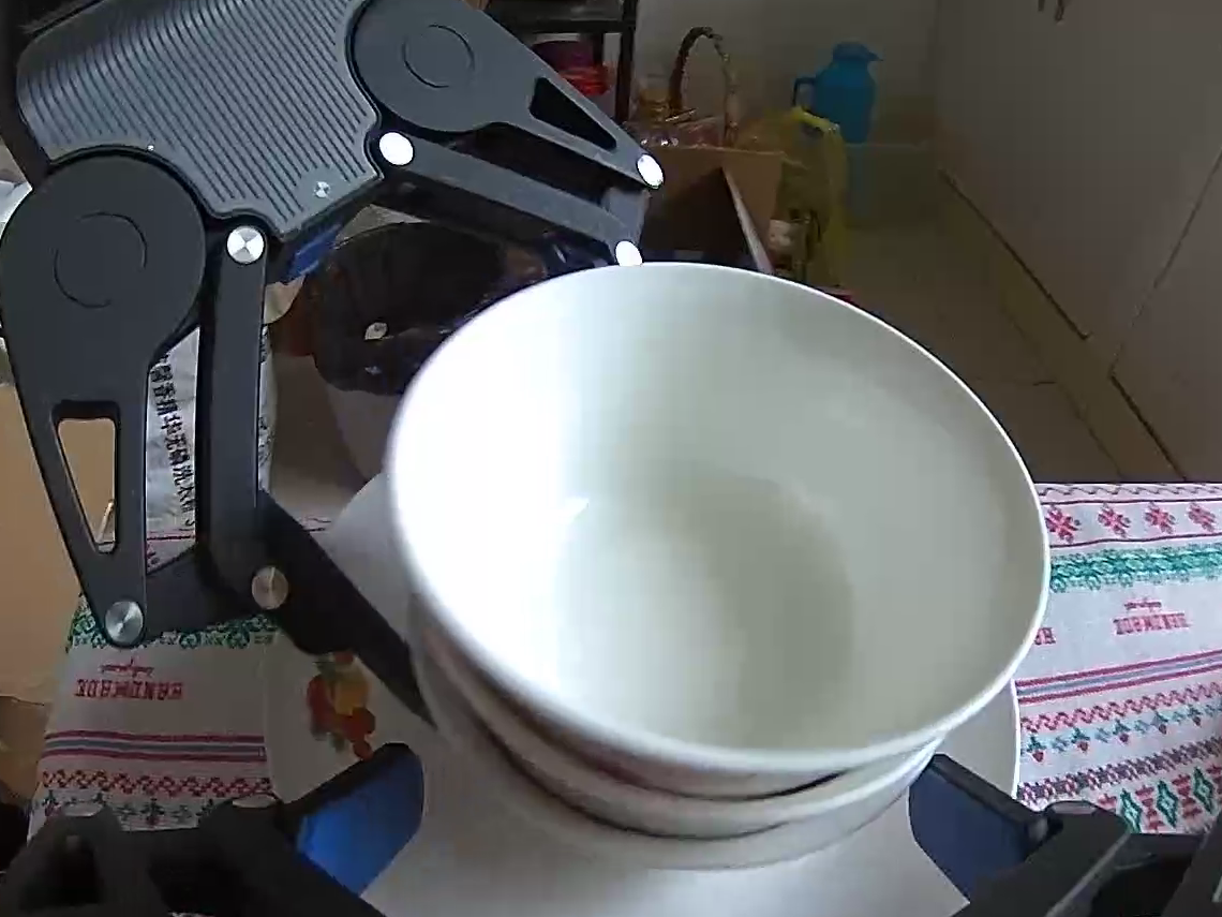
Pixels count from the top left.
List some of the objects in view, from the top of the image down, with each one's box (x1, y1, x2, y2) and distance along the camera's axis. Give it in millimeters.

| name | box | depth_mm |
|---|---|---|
| blue plastic jug | [792, 42, 880, 144] | 1305 |
| yellow plastic bag | [737, 107, 849, 287] | 1085 |
| cardboard box | [642, 146, 784, 272] | 939 |

